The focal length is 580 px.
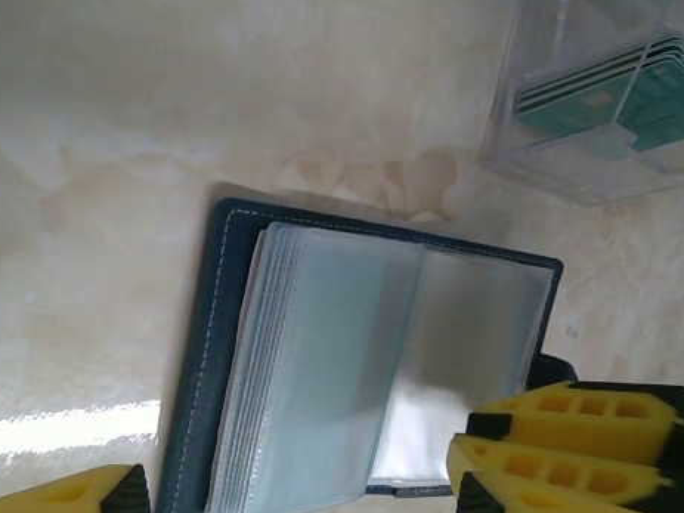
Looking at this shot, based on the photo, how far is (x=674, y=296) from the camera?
0.421m

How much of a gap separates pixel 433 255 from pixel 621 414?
79 mm

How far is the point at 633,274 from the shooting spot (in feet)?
1.195

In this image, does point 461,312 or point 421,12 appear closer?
point 421,12

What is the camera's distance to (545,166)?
268 mm

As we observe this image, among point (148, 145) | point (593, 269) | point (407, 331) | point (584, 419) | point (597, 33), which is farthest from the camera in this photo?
point (593, 269)

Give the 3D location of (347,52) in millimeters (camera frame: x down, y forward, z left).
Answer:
(-62, 179, -2)

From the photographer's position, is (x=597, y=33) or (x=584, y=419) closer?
(x=584, y=419)

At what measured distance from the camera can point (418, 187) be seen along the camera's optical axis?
0.703 ft

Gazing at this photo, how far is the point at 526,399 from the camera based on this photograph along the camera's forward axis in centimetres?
20.6

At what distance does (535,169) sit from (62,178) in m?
0.200

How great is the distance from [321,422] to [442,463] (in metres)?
0.079

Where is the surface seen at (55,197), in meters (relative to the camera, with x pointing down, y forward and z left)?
(-0.014, 0.130, 0.066)

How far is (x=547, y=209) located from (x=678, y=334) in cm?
24.5

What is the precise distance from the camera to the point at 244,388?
16.9 centimetres

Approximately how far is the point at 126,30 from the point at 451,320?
0.493 feet

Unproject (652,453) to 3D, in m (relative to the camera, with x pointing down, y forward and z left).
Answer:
(0.058, 0.175, -0.092)

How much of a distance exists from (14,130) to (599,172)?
26.9cm

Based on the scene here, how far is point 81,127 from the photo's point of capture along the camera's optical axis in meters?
0.131

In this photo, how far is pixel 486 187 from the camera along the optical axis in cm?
24.3

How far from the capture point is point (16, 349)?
13.1 cm

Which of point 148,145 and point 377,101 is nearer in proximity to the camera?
point 148,145

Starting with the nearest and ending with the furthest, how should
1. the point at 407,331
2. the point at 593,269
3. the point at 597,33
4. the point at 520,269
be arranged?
the point at 407,331 < the point at 520,269 < the point at 597,33 < the point at 593,269
